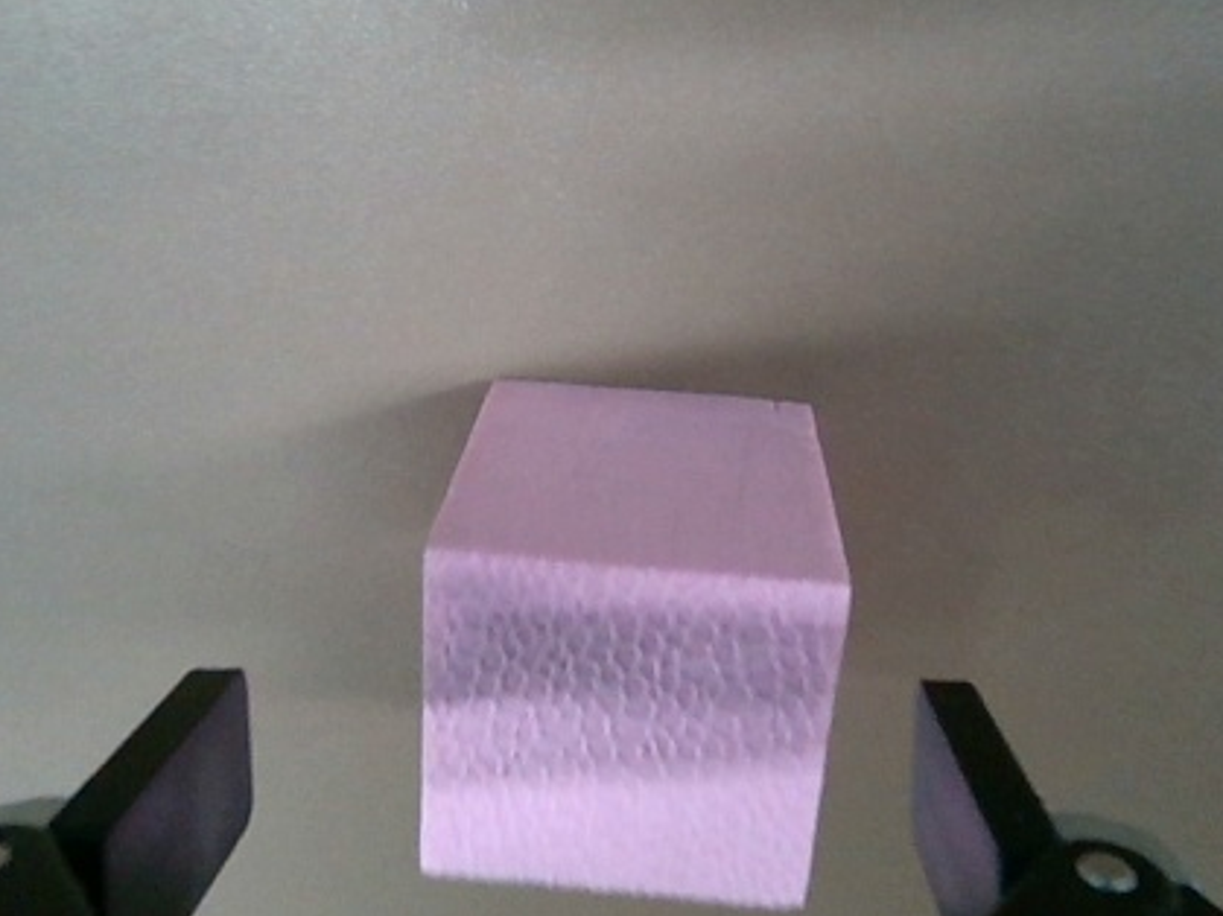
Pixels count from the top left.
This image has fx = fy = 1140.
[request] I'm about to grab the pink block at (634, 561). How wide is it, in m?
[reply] 0.058
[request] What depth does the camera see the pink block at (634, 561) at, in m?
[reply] 0.156
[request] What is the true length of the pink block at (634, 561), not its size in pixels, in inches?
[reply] 3.3
